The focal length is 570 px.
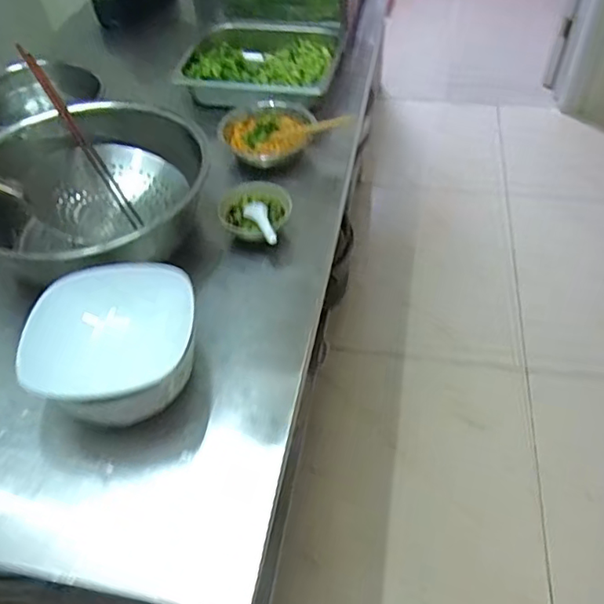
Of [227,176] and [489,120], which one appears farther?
[489,120]

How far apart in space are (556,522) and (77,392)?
124.4 centimetres

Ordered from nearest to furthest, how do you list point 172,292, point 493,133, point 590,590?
point 172,292, point 590,590, point 493,133

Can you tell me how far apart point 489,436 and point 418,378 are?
256mm

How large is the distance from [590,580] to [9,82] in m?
1.627

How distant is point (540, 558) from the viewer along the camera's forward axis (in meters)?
1.232

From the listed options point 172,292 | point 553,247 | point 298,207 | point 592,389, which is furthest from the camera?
point 553,247

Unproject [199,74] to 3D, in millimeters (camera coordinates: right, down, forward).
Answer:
(-212, -473, 1193)

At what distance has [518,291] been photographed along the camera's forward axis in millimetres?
1806

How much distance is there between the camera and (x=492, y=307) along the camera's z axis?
1.775 metres

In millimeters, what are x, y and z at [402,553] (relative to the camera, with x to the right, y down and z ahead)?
(223, 561, 1283)

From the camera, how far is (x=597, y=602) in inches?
51.59

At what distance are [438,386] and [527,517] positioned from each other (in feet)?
1.375

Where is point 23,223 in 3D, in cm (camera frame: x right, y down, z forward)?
(-44.0, -12.4, 90.8)

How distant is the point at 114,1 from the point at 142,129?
0.570m

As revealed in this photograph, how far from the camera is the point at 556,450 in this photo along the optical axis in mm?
1515

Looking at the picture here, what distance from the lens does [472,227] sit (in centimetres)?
200.3

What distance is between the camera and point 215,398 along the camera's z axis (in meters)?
0.719

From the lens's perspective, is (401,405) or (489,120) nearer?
(401,405)

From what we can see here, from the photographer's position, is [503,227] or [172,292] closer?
[172,292]

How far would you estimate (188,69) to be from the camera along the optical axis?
1.206 metres

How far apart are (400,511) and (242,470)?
81.0cm

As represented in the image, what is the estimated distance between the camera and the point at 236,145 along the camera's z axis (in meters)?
1.055
